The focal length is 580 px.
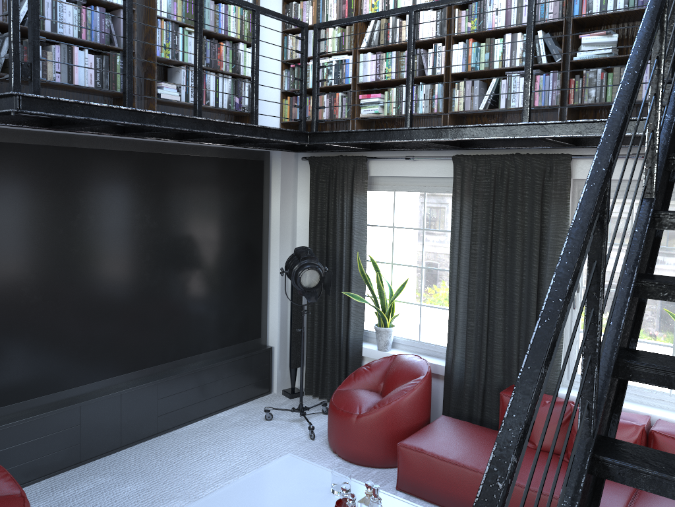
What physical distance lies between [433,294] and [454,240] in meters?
0.64

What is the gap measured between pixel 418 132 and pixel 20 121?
259 centimetres

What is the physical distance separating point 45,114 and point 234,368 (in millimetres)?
3189

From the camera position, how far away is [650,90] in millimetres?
1658

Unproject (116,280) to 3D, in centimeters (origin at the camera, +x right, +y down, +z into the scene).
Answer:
(-171, 39, 453)

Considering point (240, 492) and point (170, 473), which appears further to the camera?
point (170, 473)

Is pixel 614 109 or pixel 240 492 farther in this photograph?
pixel 240 492

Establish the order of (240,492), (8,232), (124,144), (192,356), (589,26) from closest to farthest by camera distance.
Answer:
(240,492)
(8,232)
(589,26)
(124,144)
(192,356)

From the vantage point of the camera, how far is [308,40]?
5.43 m

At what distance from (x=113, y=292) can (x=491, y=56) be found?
3.39 m

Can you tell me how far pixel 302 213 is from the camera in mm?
5925

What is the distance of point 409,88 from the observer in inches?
159

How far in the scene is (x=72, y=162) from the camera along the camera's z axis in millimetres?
4186

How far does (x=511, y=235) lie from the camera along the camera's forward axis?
4.52 metres

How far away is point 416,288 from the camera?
5316mm

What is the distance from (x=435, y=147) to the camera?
4918mm

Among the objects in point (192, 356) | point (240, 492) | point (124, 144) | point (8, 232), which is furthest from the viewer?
point (192, 356)

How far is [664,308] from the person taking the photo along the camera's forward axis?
392cm

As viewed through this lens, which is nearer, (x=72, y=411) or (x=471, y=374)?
(x=72, y=411)

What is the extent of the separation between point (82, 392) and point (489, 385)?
315 centimetres

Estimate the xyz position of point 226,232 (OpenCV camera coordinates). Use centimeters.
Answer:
(-102, 2, 538)

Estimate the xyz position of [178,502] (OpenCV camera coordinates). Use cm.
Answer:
(-105, 180, 386)

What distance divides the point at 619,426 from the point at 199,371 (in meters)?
3.33
